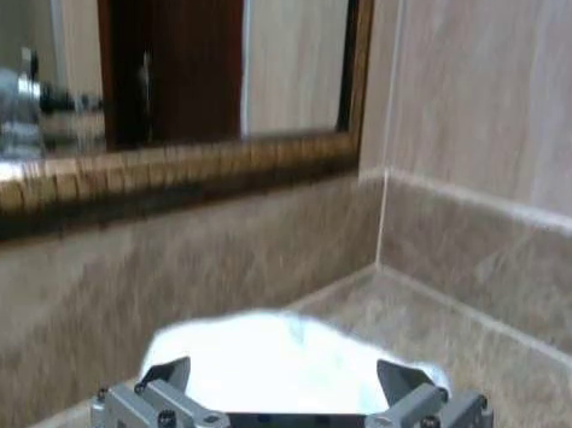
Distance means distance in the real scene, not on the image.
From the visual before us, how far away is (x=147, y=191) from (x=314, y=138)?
0.219m

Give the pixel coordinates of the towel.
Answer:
(278, 363)

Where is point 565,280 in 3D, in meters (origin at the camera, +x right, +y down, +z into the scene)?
(0.323, 0.058, 0.472)

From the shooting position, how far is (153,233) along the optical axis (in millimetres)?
369

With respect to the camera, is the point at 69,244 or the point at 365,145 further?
the point at 365,145

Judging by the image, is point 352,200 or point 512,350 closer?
point 512,350

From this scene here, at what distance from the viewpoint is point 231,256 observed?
440mm

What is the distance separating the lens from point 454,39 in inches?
21.95

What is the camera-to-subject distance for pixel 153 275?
375mm

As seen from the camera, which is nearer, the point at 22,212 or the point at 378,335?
the point at 22,212

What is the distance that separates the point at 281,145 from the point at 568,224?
340 mm

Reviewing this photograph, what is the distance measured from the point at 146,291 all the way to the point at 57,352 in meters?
0.086

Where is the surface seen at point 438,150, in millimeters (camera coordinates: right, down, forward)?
(216, -68, 581)

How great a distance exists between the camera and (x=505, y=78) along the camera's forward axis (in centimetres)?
51.7

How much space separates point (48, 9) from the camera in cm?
170.8

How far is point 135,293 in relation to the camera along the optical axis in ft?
1.198

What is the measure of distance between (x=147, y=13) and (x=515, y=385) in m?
1.304

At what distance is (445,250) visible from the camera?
0.570m
